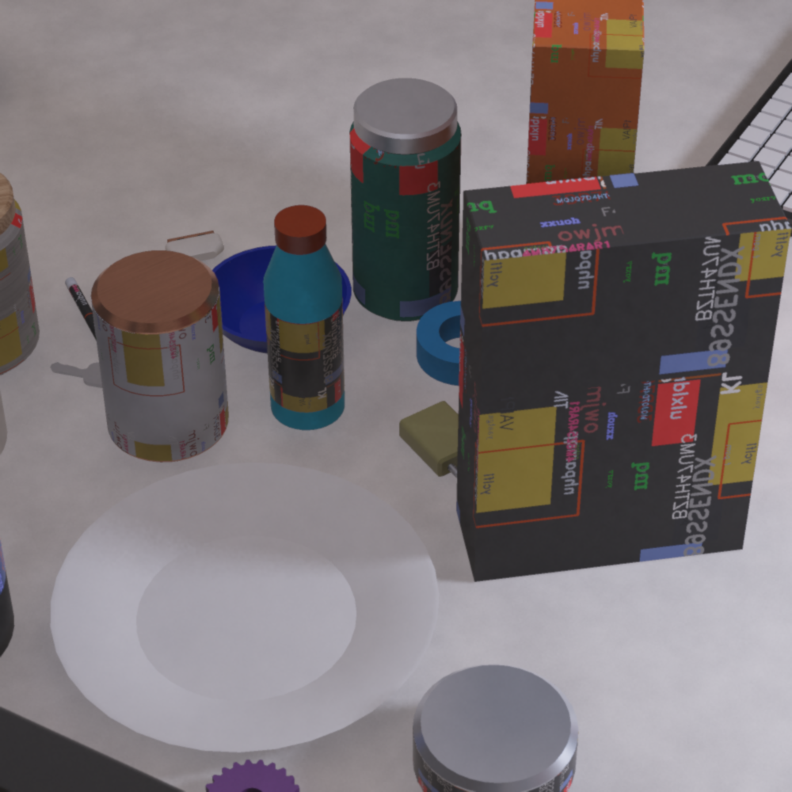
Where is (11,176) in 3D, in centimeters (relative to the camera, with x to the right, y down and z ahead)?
(-26.8, -15.3, 152.0)

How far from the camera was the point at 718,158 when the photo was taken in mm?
1508

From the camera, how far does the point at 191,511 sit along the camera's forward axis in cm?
126.2

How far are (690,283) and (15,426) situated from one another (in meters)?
0.449

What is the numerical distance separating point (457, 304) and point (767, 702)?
34.9 centimetres

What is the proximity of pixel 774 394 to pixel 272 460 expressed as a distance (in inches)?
12.36

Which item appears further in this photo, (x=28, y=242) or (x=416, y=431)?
(x=28, y=242)

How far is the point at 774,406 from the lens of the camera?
1.343m

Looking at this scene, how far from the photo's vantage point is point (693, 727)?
1.159 metres

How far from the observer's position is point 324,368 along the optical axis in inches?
51.14

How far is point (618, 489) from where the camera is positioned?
3.947 ft

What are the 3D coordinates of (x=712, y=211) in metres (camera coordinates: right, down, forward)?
(0.160, -0.094, 1.104)

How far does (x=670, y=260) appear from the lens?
1.097 m

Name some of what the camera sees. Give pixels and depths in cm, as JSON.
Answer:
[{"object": "key", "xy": [85, 373], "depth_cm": 136.3}]

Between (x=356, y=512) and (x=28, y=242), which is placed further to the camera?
(x=28, y=242)

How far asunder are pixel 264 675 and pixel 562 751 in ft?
0.577

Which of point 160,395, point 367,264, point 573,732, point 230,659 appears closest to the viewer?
point 573,732

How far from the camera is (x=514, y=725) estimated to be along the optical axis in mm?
1116
